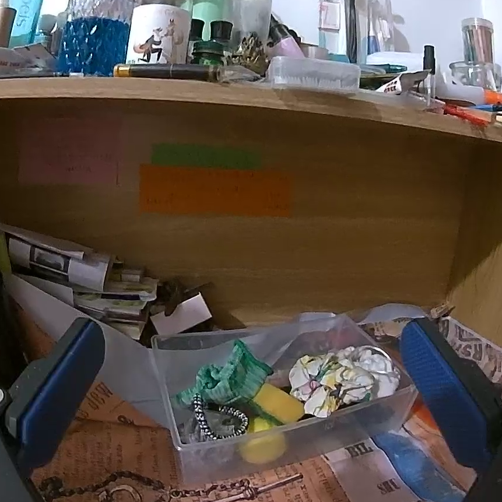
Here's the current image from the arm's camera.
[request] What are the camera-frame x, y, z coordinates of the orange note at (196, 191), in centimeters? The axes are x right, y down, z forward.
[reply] (-7.6, -3.8, 47.5)
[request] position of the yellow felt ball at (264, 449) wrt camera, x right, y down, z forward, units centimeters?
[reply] (1.0, 20.2, 27.0)
